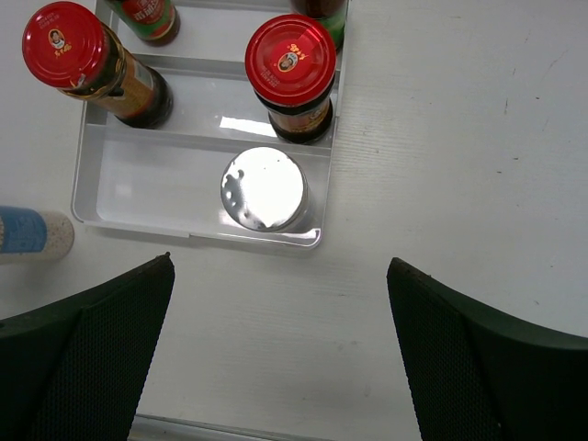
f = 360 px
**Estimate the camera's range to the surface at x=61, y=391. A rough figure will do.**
8 cm.

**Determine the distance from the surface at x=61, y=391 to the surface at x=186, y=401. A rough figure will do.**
36 cm.

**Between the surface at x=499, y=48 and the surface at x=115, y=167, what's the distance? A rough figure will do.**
44 cm.

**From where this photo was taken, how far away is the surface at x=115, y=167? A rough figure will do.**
41 cm.

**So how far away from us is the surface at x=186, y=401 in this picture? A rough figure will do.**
40 cm.

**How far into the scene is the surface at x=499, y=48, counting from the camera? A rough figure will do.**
38 cm.

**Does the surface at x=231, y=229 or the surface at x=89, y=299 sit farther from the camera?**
The surface at x=231, y=229.

